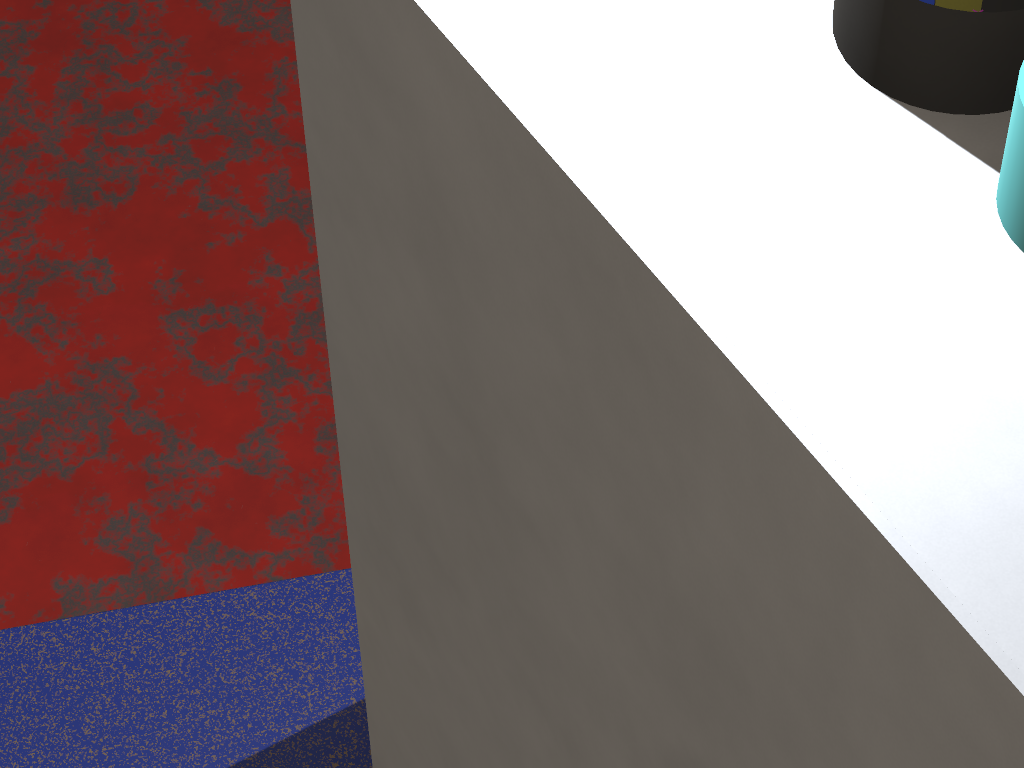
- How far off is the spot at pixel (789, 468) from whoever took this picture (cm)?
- The camera is 67.3 cm from the spot at pixel (789, 468).
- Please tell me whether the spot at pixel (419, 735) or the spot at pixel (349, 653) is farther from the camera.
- The spot at pixel (349, 653).
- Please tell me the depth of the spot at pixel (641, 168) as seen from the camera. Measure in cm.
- It's roughly 72.6 cm from the lens.
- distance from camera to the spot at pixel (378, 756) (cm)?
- 124.9 cm.
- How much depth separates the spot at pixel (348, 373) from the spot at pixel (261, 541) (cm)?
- 117.4 cm.
